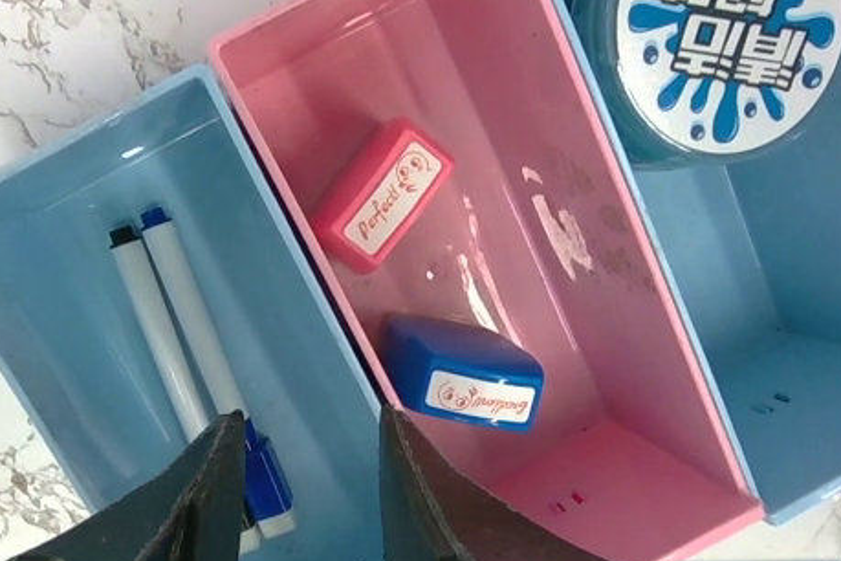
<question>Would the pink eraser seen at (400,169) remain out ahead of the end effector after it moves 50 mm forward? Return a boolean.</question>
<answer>True</answer>
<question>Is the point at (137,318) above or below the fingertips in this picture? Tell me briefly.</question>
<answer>In the picture, the point at (137,318) is above the fingertips.</answer>
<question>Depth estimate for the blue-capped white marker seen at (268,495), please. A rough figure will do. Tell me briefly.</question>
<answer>233 mm from the camera.</answer>
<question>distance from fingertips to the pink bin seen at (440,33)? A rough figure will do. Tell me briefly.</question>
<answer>Looks like 141 mm.</answer>
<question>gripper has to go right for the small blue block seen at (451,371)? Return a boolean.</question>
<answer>True</answer>
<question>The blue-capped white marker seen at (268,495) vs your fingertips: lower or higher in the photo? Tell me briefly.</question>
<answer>The blue-capped white marker seen at (268,495) is lower in the photo.</answer>
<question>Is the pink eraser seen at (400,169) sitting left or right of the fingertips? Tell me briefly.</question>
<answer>Pretty sure it's right.</answer>
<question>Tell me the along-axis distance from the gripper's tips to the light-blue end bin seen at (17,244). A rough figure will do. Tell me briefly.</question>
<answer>68 mm or so.</answer>
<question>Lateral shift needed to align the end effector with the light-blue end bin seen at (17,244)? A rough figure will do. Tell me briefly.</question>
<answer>83 mm to the left.</answer>
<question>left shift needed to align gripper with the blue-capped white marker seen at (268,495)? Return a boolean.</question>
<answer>True</answer>
